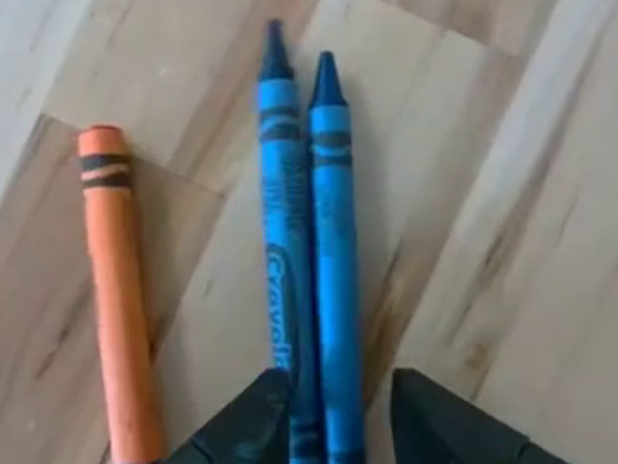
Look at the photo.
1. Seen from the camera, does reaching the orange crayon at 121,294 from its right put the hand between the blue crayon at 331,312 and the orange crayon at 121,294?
yes
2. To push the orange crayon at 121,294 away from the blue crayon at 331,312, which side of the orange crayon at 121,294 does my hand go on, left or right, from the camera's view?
right
